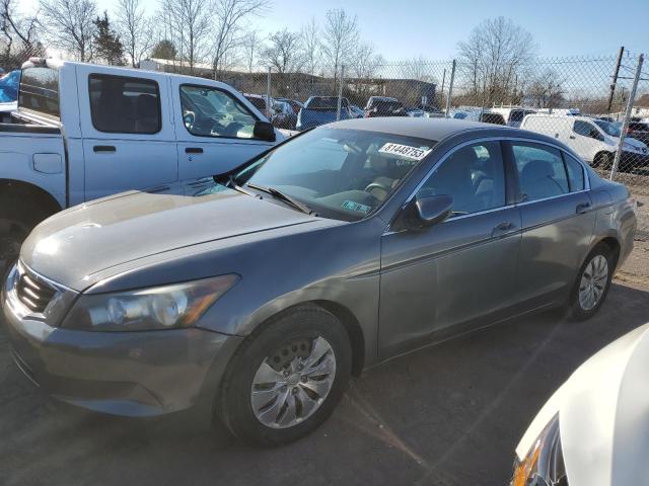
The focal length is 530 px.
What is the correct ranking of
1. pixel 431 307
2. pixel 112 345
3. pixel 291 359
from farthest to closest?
pixel 431 307 → pixel 291 359 → pixel 112 345

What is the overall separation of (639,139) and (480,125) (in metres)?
19.6

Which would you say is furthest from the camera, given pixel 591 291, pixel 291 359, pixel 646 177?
pixel 646 177

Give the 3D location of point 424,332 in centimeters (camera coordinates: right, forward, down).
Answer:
(59, 314, 53)

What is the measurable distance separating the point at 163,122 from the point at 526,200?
3.27 meters

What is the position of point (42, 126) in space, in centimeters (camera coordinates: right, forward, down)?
(-235, 443, -97)

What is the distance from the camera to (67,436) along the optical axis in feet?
8.80

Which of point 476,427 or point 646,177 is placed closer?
point 476,427

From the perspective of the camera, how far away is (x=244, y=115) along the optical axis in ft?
18.7

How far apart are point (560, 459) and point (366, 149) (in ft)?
7.68

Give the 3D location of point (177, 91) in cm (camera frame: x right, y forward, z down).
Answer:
(-139, 505, -144)

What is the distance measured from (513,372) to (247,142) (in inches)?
135

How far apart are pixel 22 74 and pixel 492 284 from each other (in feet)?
16.3

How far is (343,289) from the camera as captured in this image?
264 centimetres

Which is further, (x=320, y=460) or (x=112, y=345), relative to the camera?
(x=320, y=460)

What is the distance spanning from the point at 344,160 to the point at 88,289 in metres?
1.85

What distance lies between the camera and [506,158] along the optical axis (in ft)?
12.0

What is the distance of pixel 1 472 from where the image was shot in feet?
7.92

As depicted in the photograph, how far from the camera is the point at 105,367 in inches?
86.1

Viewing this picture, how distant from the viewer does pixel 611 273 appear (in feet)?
15.4

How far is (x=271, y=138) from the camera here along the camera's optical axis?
5.60 metres

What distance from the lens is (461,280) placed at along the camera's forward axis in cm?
323

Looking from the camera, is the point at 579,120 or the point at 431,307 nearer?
the point at 431,307
